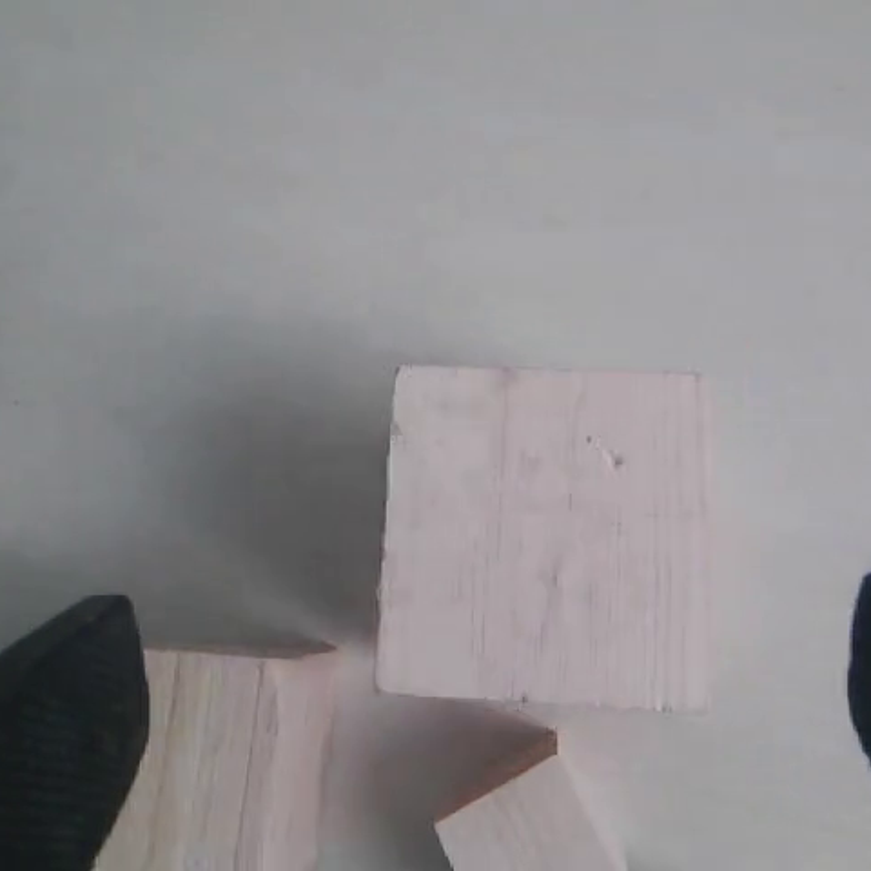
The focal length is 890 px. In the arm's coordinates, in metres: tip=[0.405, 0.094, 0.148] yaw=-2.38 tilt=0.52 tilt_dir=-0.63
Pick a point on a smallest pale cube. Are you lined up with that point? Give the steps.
Smallest pale cube: pixel (530, 826)
Going straight down, the gripper lands at: (516, 605)
Offset right in the picture ≈ 0.003 m
Offset up in the picture ≈ -0.061 m
Picture right, in the arm's axes = (cos(yaw), sin(yaw)) = (cos(-2.38), sin(-2.38)) = (-0.724, -0.690)
Picture up, in the arm's axes = (-sin(yaw), cos(yaw)) = (0.690, -0.724)
Move = offset right * picture right + offset up * picture up = 0.003 * (-0.724, -0.690) + (-0.061) * (0.690, -0.724) = (-0.044, 0.042) m
New position = tip + move = (0.405, 0.094) + (-0.044, 0.042) = (0.361, 0.136) m
Length of the move = sqrt((-0.044)^2 + 0.042^2) = 0.061 m
Lined up (within 0.02 m)? 0.061 >= 0.02, so no
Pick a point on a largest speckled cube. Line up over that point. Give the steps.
Largest speckled cube: pixel (543, 536)
Going straight down, the gripper lands at: (516, 605)
Offset right in the picture ≈ 0.006 m
Offset up in the picture ≈ 0.016 m
Picture right, in the arm's axes = (cos(yaw), sin(yaw)) = (cos(-2.38), sin(-2.38)) = (-0.724, -0.690)
Picture up, in the arm's axes = (-sin(yaw), cos(yaw)) = (0.690, -0.724)
Move = offset right * picture right + offset up * picture up = 0.006 * (-0.724, -0.690) + 0.016 * (0.690, -0.724) = (0.007, -0.016) m
New position = tip + move = (0.405, 0.094) + (0.007, -0.016) = (0.412, 0.078) m
Length of the move = sqrt(0.007^2 + (-0.016)^2) = 0.017 m
Lined up already (within 0.02 m)? 0.017 < 0.02, so yes
